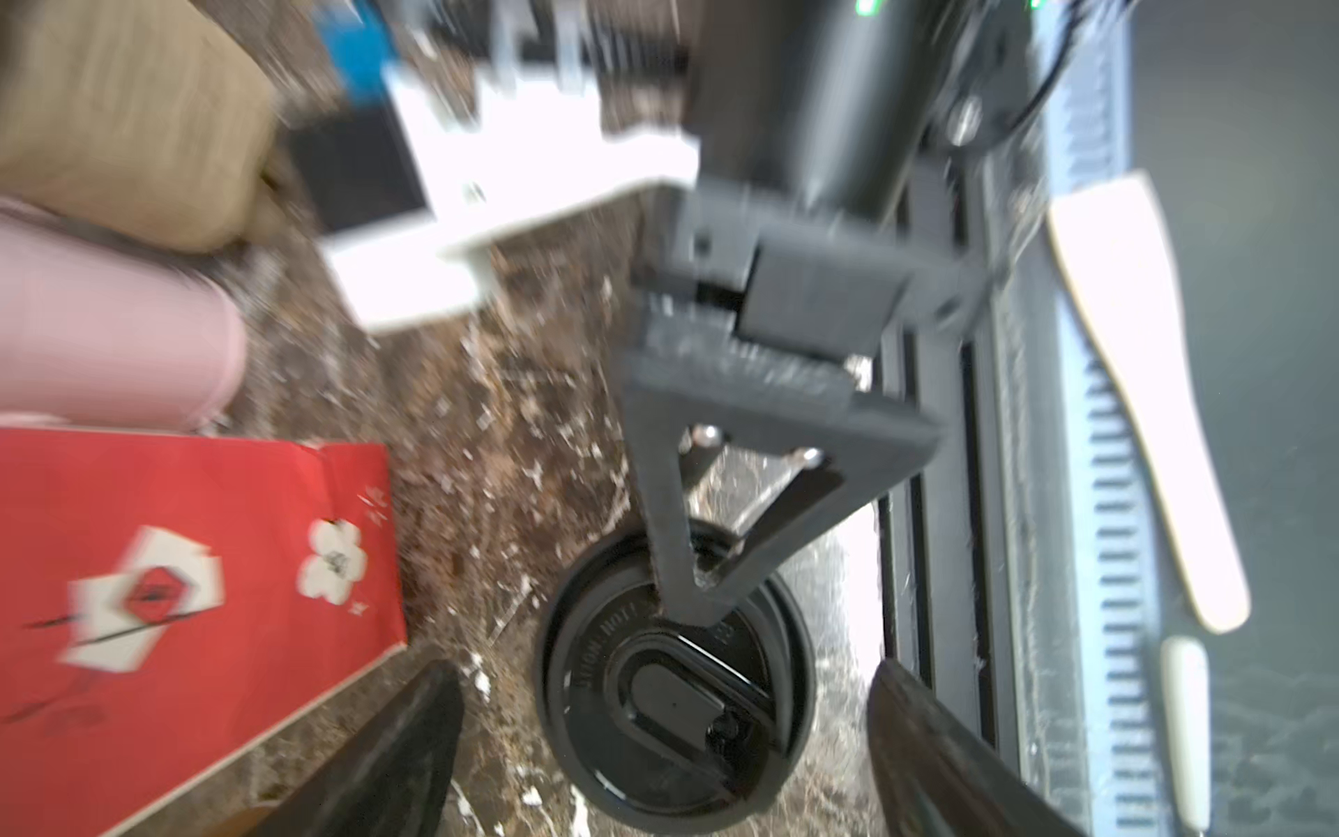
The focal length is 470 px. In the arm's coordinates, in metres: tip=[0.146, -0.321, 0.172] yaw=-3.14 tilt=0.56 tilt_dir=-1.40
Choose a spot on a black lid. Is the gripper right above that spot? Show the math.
Black lid: at (677, 724)
Where the gripper would land: (677, 623)
Offset right in the picture ≈ -0.001 m
Offset up in the picture ≈ -0.027 m
Picture right, in the arm's axes = (cos(yaw), sin(yaw)) = (cos(-3.14), sin(-3.14)) = (-1.000, -0.002)
Picture up, in the arm's axes = (-sin(yaw), cos(yaw)) = (0.002, -1.000)
Move = offset right · picture right + offset up · picture up = -0.001 · (-1.000, -0.002) + (-0.027) · (0.002, -1.000) = (0.001, 0.027) m
New position = tip + move = (0.146, -0.321) + (0.001, 0.027) = (0.147, -0.294) m
Length of the move = √(0.001² + 0.027²) = 0.027 m
Lined up (within 0.02 m)? 0.027 ≥ 0.02, so no
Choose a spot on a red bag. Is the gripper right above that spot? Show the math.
Red bag: at (182, 579)
Where the gripper would land: (677, 623)
Offset right in the picture ≈ -0.165 m
Offset up in the picture ≈ 0.006 m
Picture right, in the arm's axes = (cos(yaw), sin(yaw)) = (cos(-3.14), sin(-3.14)) = (-1.000, -0.002)
Picture up, in the arm's axes = (-sin(yaw), cos(yaw)) = (0.002, -1.000)
Move = offset right · picture right + offset up · picture up = -0.165 · (-1.000, -0.002) + 0.006 · (0.002, -1.000) = (0.165, -0.006) m
New position = tip + move = (0.146, -0.321) + (0.165, -0.006) = (0.311, -0.327) m
Length of the move = √(0.165² + (-0.006)²) = 0.165 m
Lined up (within 0.02 m)? 0.165 ≥ 0.02, so no
